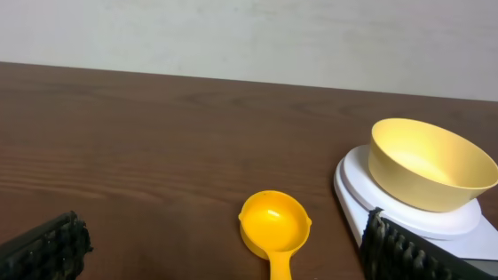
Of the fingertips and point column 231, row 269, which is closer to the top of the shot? the fingertips
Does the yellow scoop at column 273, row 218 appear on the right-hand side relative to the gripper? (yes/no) yes
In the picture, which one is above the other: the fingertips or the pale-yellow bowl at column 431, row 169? the pale-yellow bowl at column 431, row 169
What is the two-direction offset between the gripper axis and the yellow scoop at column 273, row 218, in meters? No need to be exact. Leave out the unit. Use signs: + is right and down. (+0.05, +0.14)
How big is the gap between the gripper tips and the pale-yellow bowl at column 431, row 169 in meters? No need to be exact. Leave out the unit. 0.34
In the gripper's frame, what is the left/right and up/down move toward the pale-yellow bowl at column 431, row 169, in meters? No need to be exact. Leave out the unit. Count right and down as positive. (+0.24, +0.11)
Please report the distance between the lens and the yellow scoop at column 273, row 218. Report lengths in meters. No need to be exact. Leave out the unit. 0.29
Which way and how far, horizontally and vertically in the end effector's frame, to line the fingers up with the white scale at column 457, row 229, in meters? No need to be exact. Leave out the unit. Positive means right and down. (+0.22, +0.13)
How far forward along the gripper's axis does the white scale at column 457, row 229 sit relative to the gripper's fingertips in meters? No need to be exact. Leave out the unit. 0.13
